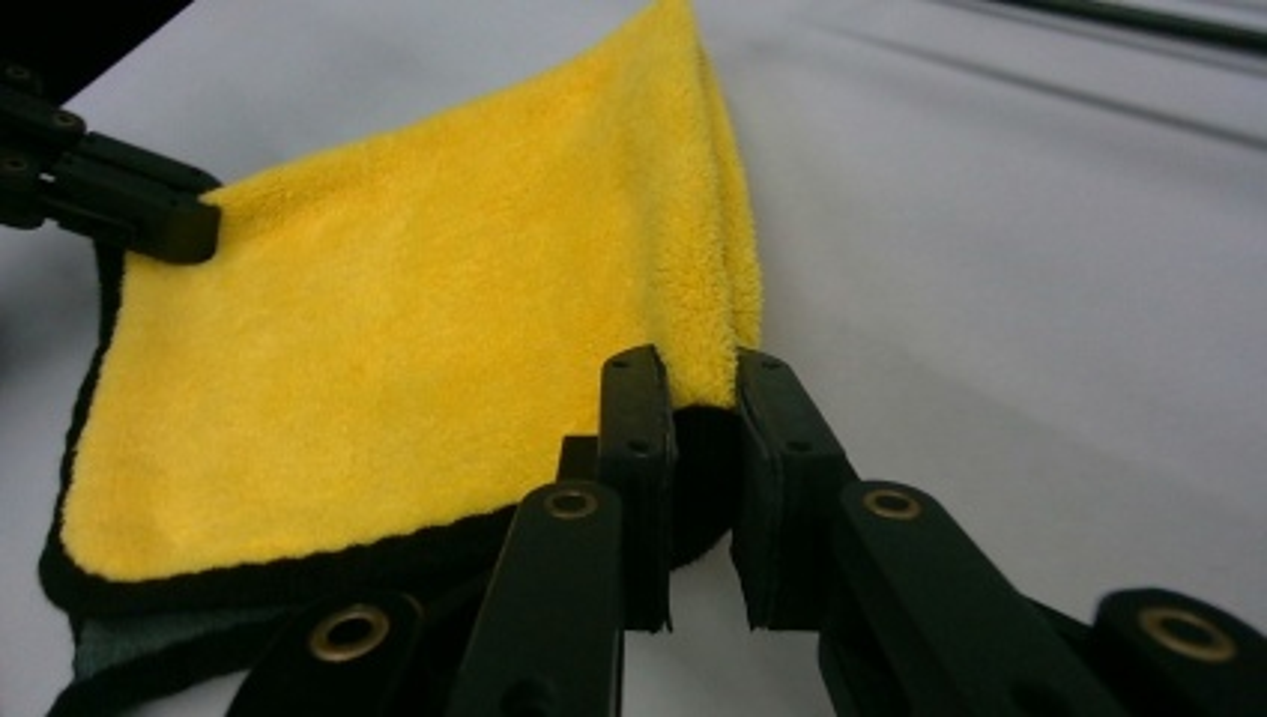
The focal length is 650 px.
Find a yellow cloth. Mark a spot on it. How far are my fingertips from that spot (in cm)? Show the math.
Where the fingertips would meet: at (683, 396), depth ≈ 11.2 cm
Yellow cloth: at (351, 380), depth ≈ 17.3 cm
Forward = object depth − fingertip depth = 17.3 − 11.2 = 6.1 cm
Right of the fingertips ≈ -8.4 cm
Down from the fingertips ≈ 0.0 cm
Straight-line distance = √(forward² + right² + down²) = √(6.1² + (-8.4)² + 0.0²) = 10.4 cm
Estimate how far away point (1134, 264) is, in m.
0.132
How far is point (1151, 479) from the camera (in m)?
0.114
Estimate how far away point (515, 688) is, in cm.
4.7
